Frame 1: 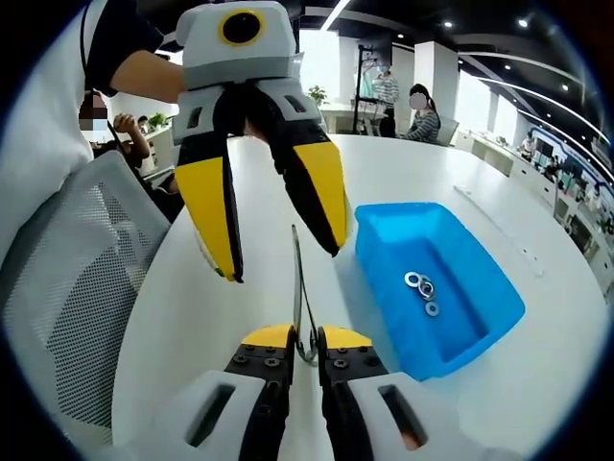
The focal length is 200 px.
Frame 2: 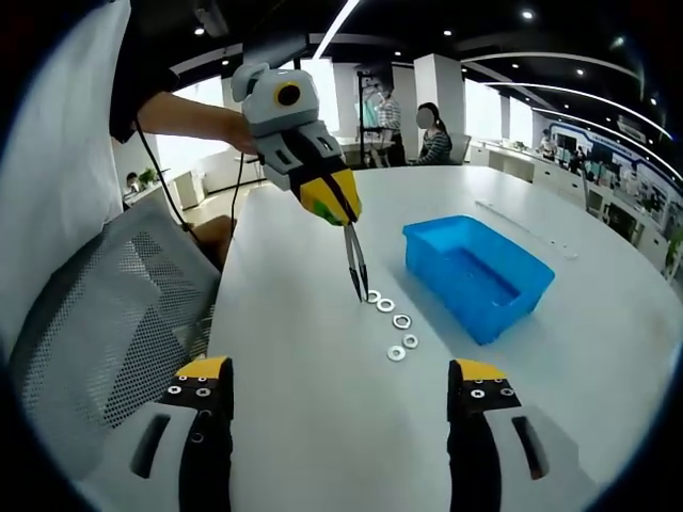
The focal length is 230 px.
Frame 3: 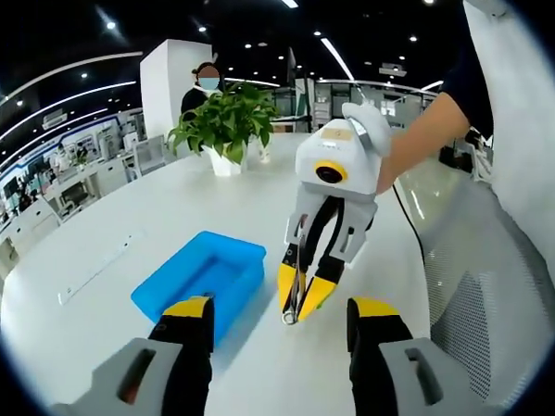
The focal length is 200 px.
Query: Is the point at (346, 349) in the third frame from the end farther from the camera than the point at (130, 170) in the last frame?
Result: No
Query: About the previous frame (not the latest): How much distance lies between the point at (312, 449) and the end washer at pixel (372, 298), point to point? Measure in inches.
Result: 6.6 inches
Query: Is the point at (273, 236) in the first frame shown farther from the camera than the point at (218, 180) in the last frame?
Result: No
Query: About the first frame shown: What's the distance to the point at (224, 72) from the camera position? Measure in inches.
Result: 3.6 inches
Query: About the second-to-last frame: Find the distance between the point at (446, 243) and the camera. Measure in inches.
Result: 11.8 inches
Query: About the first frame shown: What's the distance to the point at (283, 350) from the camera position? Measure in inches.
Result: 3.0 inches
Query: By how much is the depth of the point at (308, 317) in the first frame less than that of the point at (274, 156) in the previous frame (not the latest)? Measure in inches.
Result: 1.1 inches
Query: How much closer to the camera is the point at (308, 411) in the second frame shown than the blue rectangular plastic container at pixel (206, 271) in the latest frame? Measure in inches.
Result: 5.8 inches
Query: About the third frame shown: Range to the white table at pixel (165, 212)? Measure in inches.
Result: 19.0 inches
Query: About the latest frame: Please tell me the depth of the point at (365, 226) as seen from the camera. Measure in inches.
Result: 6.6 inches
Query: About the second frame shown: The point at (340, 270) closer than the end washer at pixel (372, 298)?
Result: No
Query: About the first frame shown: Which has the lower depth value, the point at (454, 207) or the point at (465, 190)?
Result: The point at (454, 207)
